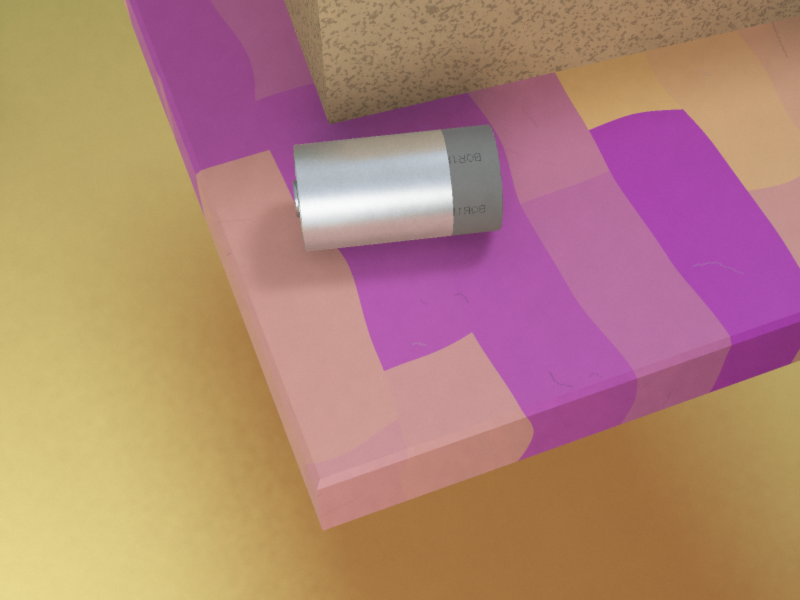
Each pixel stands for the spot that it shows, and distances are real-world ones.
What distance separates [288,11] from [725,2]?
6.13 inches

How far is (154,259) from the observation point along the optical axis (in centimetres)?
136.2

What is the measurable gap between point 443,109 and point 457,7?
0.132 ft

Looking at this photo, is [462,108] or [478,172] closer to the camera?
[478,172]

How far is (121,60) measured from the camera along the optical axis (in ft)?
5.060

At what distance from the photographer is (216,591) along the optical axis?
1140 millimetres

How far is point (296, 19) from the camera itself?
0.442 metres

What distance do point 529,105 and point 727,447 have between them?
0.857 m

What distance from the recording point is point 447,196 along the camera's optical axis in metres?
0.373

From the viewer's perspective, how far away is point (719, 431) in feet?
4.021

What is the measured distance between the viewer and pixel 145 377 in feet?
4.182

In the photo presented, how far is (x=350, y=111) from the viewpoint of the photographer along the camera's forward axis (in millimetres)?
425

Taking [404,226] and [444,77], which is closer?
[404,226]

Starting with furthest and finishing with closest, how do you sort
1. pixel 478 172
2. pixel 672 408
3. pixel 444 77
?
pixel 672 408 → pixel 444 77 → pixel 478 172

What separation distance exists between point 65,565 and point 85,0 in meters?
0.779

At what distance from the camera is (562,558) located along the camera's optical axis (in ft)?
3.780

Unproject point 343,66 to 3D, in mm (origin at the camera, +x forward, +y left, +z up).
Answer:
(407, 18, 76)

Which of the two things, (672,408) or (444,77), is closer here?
(444,77)

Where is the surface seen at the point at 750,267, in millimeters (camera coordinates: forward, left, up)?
(388, -109, 10)

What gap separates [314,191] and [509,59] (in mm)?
98

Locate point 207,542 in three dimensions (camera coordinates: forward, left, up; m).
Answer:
(1.168, 0.179, -0.226)

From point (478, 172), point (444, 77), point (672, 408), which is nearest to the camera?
point (478, 172)

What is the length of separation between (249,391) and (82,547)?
0.221 meters
